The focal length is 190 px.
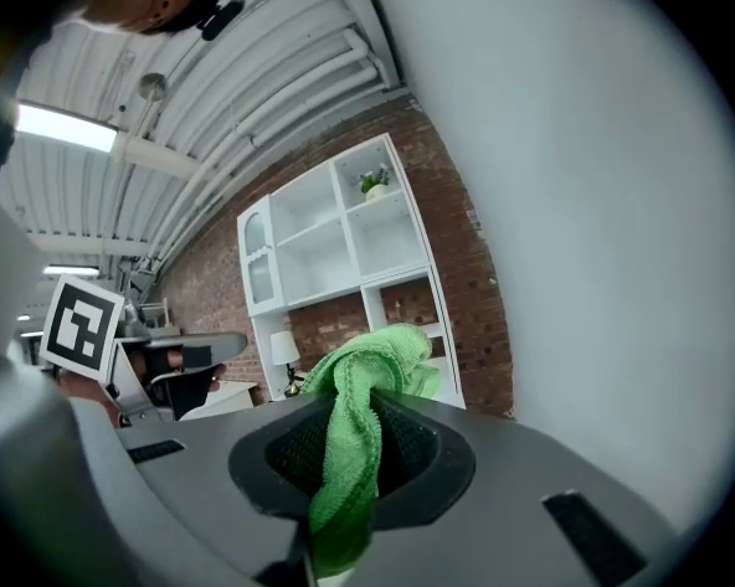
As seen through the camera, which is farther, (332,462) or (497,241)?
(497,241)

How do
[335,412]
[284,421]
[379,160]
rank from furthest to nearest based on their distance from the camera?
1. [379,160]
2. [335,412]
3. [284,421]

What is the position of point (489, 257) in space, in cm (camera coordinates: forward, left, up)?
(85.3, -62.2, 18.5)

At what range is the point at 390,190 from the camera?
30.85 inches

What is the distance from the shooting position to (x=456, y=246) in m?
0.906

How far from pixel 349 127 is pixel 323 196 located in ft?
2.078

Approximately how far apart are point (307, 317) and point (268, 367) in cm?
40.4

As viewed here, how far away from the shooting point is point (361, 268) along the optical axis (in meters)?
0.779

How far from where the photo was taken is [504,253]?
710 millimetres

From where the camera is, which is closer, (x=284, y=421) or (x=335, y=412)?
(x=284, y=421)

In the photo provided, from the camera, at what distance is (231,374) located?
4.870ft

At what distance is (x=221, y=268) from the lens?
4.956 ft

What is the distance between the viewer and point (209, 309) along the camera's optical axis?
1603 mm

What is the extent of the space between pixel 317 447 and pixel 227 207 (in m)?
2.192

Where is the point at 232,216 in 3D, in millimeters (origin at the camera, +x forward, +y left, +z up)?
(1469, 1276, 746)

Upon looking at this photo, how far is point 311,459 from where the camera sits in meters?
0.071

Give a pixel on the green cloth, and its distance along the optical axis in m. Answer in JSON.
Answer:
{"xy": [356, 407], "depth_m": 0.089}

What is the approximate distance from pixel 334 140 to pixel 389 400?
157.8cm
